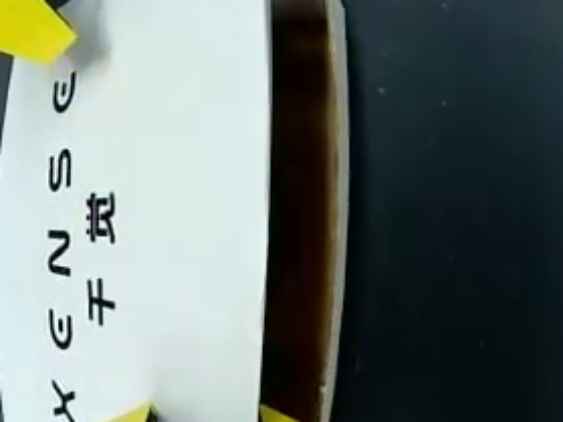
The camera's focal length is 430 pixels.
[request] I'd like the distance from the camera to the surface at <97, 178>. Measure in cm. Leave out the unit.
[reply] 11.5
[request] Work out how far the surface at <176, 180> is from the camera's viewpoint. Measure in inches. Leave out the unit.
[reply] 3.9
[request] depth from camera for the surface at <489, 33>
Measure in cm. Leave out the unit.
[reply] 13.1
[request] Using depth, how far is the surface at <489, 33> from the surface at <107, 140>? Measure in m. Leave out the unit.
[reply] 0.133
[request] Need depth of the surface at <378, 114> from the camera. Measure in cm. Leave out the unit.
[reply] 14.3
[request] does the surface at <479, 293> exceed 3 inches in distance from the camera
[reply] Yes.
